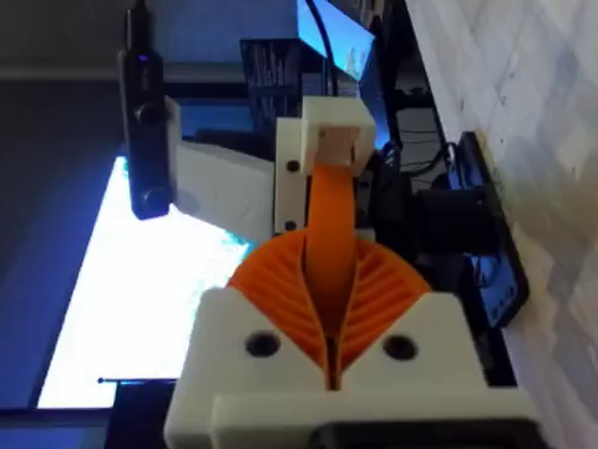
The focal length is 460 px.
Please tell me the depth of point (x=503, y=190) as seen from the camera. Use centimeters. Number only. -> 41
Please tell me the depth of point (x=65, y=429) as seen from the camera. Use centimeters. Number only. -> 211
Please tell me the depth of point (x=597, y=112) as seen from the camera. Use centimeters. Number only. -> 28
Please tell me the depth of point (x=125, y=282) as seen from the camera. Use centimeters. Number only. -> 263
Please tell me the depth of point (x=493, y=159) as seen from the camera. Use centimeters. Number only. -> 44
Please tell me the depth of point (x=168, y=299) as seen from the camera. Use centimeters. Number only. -> 258
Report the point-to-point distance between point (x=132, y=362) and point (x=493, y=159). Use centimeters. Number only. -> 230
Tell me how far it is between point (x=125, y=282) and point (x=168, y=299). Use centimeters. Number only. -> 28
